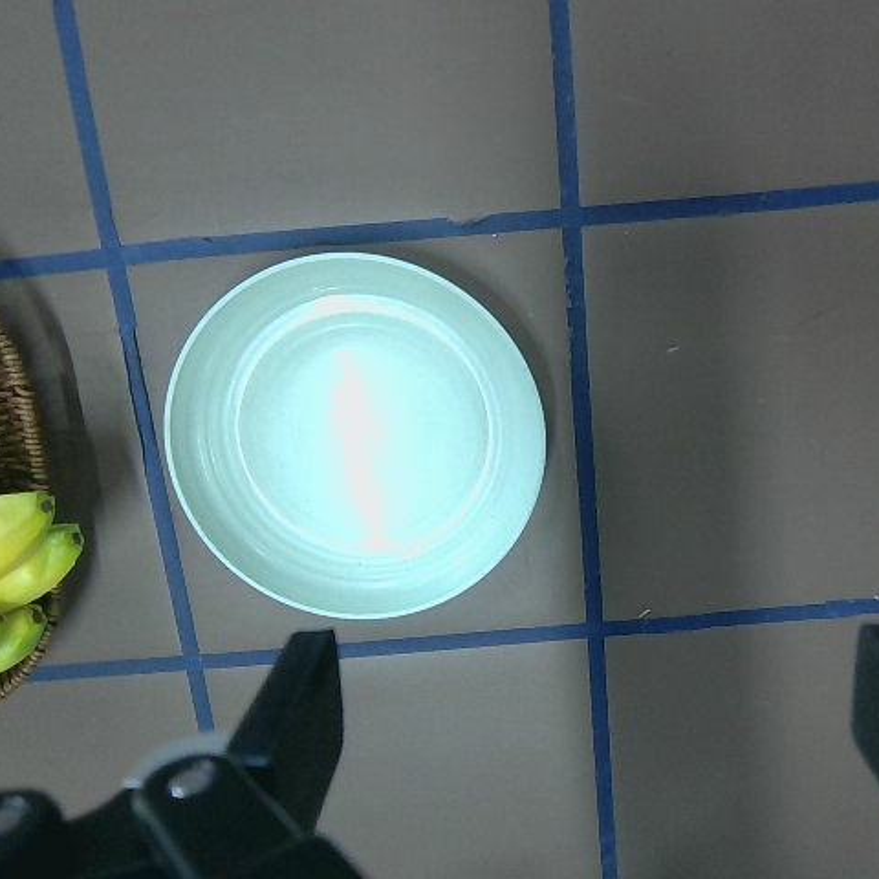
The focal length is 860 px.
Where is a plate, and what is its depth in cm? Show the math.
Location: (356, 420)
Edges: (165, 435), (544, 435)
Span in the image = 544 − 165 = 379 px
Physical span ≈ 19.7 cm
Distance = focal length × physical span / span in the image = 860 × 19.7 / 379 = 44.7 cm
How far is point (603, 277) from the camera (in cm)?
45.2
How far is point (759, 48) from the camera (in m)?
0.42
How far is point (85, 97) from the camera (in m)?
0.42
